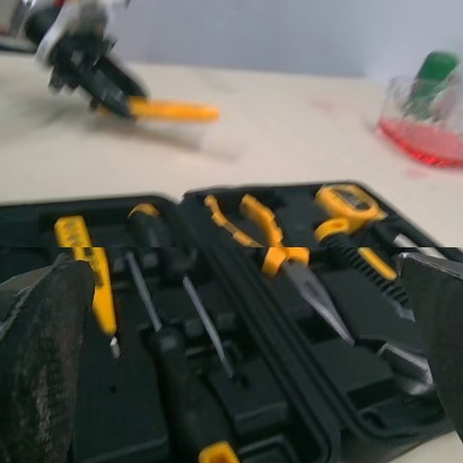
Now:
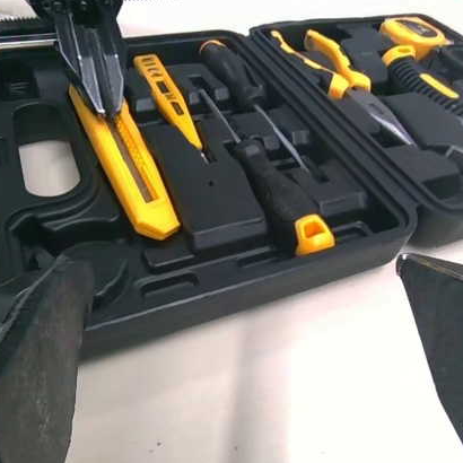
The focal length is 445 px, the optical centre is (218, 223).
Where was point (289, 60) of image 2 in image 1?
[220, 232]
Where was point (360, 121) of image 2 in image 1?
[292, 306]
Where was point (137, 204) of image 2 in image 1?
hidden
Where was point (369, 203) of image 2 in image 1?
[291, 418]
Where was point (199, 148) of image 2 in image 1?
[112, 332]
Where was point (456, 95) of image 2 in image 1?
[394, 274]
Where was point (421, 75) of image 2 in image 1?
[361, 248]
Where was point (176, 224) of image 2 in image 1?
hidden
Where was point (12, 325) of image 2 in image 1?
on the gripper
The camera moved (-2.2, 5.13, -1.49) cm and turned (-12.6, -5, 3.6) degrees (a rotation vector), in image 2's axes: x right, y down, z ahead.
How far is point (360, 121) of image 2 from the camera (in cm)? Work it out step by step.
Match in image 1: (292, 306)
Lens distortion: small
With the camera's turn undone = (292, 306) rotated by (12.6, 5, -3.6) degrees = (333, 202)
Parallax in y = 202 − 121 = 81 px
Pixels from centre = 202 − 223 = -21 px
Depth = (focal length × move down − pixels from centre × move ahead) / parallax = (445 × 5.13 − (-21) × (-1.49)) / 81 = (2282.85 − 31.29) / 81 = 2251.56 / 81 = 27.8 cm
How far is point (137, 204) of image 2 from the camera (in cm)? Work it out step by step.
Match in image 1: hidden, so can't triangulate
Estimated depth ≈ 21.0 cm
